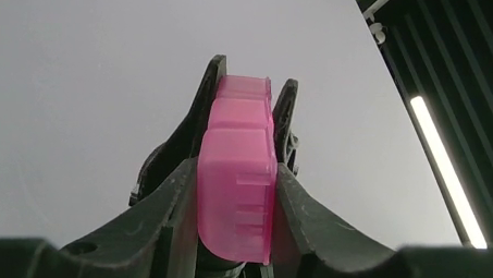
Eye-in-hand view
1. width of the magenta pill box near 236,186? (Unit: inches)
~0.9 inches
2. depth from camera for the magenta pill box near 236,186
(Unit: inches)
~4.8 inches
